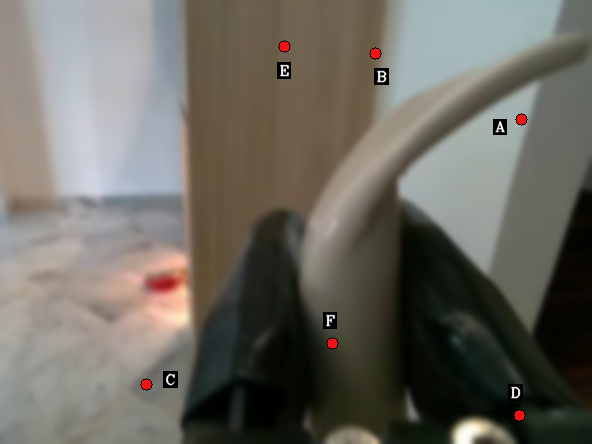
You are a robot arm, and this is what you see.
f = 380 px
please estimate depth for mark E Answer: Approx. 32.9 inches.
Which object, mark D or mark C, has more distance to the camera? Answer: Mark C.
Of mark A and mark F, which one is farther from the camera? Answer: Mark A.
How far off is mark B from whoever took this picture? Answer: Approx. 35.0 inches.
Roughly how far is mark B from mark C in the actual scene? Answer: Approx. 45.3 inches.
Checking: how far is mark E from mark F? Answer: Approx. 34.2 inches.
